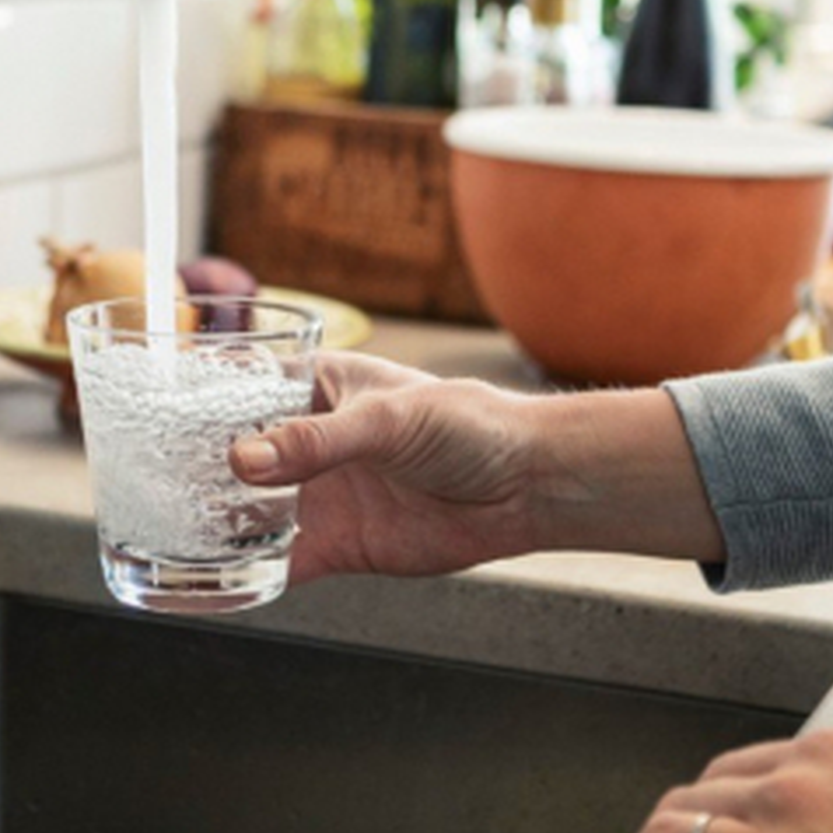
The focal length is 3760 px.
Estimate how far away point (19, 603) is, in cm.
209.2
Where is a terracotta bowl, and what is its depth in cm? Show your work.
Location: (642, 232)
Opposite edges: (460, 229), (831, 236)
Apparent size = √((831 - 460)² + (236 - 229)²) = 371 px
Physical size ≈ 23.1 cm
Distance = focal length × physical size / apparent size = 3760 × 23.1 / 371 = 234.1 cm
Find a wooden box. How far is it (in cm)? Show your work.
Location: (344, 208)
Opposite edges: (218, 141), (488, 316)
Apparent size = √((488 - 218)² + (316 - 141)²) = 322 px
Physical size ≈ 22.0 cm
Distance = focal length × physical size / apparent size = 3760 × 22.0 / 322 = 256.9 cm
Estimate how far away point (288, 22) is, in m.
2.632
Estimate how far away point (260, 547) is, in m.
1.784
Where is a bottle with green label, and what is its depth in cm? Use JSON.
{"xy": [418, 1], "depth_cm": 263.1}
